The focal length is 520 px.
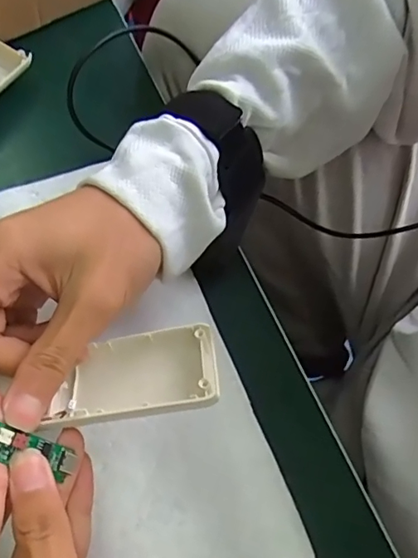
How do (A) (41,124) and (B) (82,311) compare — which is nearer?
(B) (82,311)

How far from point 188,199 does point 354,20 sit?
13.4cm

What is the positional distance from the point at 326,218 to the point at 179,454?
222mm

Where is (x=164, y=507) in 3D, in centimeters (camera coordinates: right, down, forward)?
(-2.4, 11.9, 26.7)

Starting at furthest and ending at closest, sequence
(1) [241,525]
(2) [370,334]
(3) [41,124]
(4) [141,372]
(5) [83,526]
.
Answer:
(2) [370,334]
(3) [41,124]
(1) [241,525]
(4) [141,372]
(5) [83,526]

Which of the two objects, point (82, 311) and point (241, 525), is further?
point (241, 525)

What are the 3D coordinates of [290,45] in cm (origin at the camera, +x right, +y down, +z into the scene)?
(3.9, -11.7, 27.6)

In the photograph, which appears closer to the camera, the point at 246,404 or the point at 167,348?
the point at 167,348

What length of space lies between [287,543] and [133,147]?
8.47 inches

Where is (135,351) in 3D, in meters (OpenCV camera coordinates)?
(-0.035, 0.034, 0.242)

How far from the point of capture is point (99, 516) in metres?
0.258

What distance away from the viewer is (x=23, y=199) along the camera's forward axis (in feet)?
1.069

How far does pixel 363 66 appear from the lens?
29.6 cm

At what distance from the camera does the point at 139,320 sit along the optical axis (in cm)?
29.4

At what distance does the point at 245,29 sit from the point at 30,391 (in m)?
0.218

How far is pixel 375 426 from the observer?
0.386m

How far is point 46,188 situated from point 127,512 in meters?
0.202

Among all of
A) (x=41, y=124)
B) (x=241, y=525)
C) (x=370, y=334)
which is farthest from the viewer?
(x=370, y=334)

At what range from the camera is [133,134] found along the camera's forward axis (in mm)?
265

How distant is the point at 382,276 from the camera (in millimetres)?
444

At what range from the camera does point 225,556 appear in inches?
10.42

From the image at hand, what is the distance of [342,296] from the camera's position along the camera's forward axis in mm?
458

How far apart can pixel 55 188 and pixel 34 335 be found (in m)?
0.127
